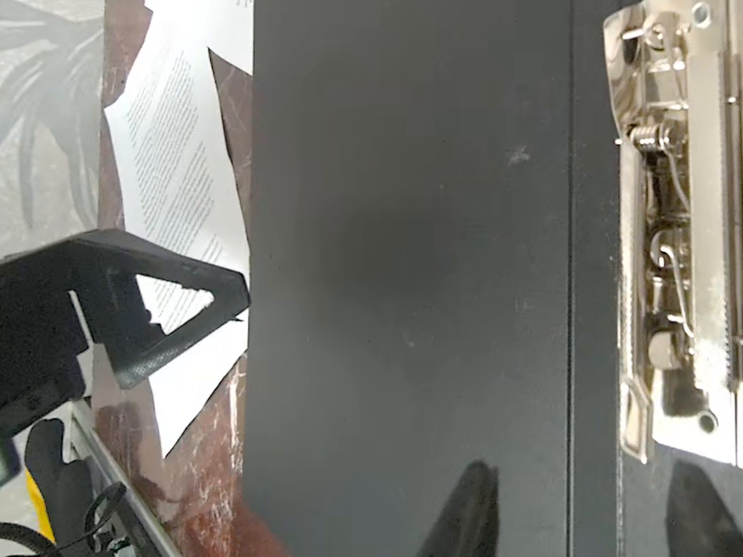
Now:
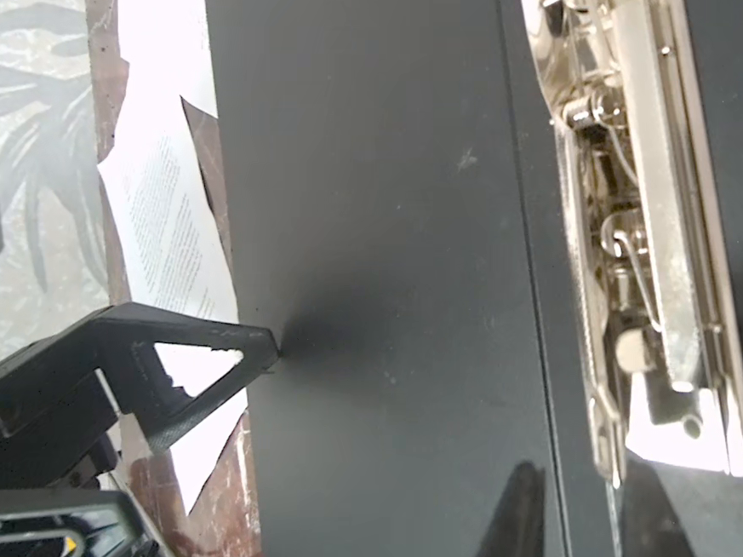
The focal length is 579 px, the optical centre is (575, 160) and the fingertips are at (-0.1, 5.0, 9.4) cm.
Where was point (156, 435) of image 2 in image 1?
[123, 370]
